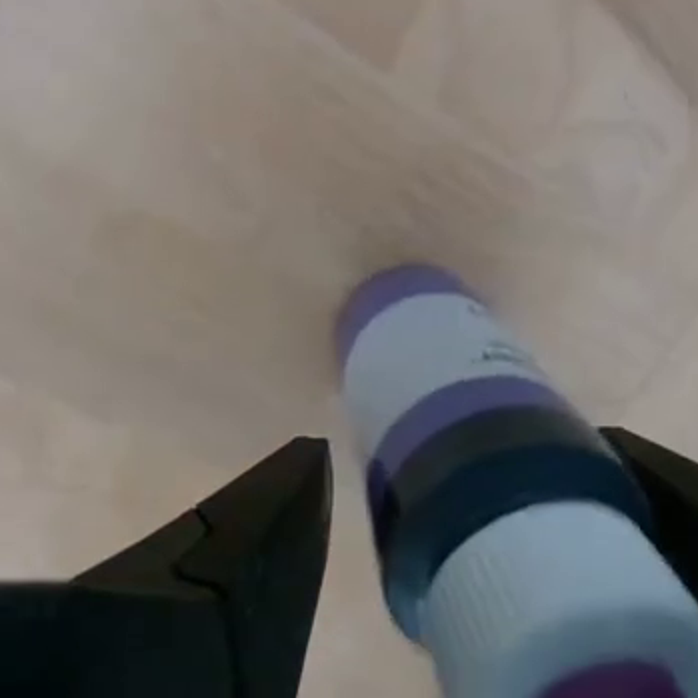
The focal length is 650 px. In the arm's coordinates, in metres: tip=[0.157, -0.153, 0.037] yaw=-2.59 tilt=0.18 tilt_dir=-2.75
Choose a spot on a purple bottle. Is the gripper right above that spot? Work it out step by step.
Purple bottle: pixel (491, 469)
Going straight down, the gripper lands at: (417, 354)
Error right in the image ≈ -0.004 m
Error up in the image ≈ 0.016 m (measured in the arm's xy plane; from this camera angle, the point appears below the landing spot)
Image right, in the arm's axes = (cos(yaw), sin(yaw)) = (cos(-2.59), sin(-2.59)) = (-0.852, -0.524)
Image up, in the arm's axes = (-sin(yaw), cos(yaw)) = (0.524, -0.852)
Move = error right × image right + error up × image up = -0.004 × (-0.852, -0.524) + 0.016 × (0.524, -0.852) = (0.012, -0.012) m
New position = tip + move = (0.157, -0.153) + (0.012, -0.012) = (0.169, -0.165) m
Distance to move = √(0.012² + (-0.012)²) = 0.017 m
Lined up (within 0.02 m)? 0.017 < 0.02, so yes
